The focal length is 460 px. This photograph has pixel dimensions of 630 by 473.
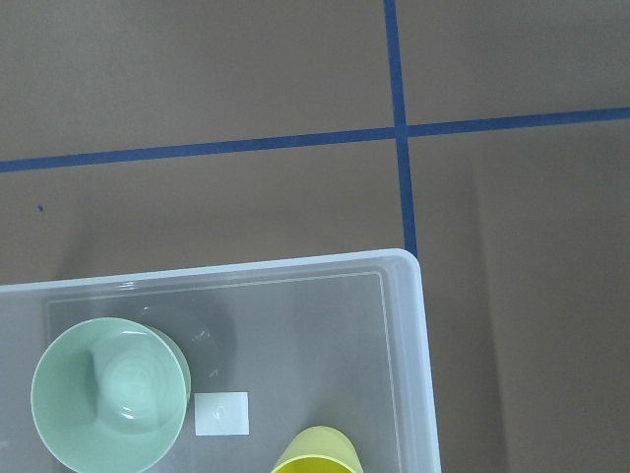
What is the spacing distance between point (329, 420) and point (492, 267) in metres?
0.181

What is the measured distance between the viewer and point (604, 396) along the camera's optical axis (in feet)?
1.178

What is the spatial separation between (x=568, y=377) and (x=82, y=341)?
0.387 meters

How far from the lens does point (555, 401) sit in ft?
1.185

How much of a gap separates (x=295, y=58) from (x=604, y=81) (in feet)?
0.837

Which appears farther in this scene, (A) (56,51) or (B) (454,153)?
(A) (56,51)

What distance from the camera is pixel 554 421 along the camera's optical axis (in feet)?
1.183

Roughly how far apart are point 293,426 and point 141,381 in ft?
0.431

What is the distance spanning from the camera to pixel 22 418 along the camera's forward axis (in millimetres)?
387

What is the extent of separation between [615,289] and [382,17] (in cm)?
29.2

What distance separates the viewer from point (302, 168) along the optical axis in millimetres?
384

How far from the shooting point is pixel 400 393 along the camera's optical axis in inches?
14.41

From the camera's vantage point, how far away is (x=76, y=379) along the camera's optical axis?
0.373m

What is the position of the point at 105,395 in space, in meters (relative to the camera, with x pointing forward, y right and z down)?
(0.379, -0.174, 0.130)

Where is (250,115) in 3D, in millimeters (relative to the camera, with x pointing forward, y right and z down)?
(389, -55, -105)

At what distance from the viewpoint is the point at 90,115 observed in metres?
0.398

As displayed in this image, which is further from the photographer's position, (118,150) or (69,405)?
(118,150)

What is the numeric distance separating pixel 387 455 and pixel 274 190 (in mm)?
233

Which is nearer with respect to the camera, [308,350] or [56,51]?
[308,350]

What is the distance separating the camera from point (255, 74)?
0.391 m

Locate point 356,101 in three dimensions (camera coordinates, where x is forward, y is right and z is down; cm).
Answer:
(38.4, 3.5, -11.6)
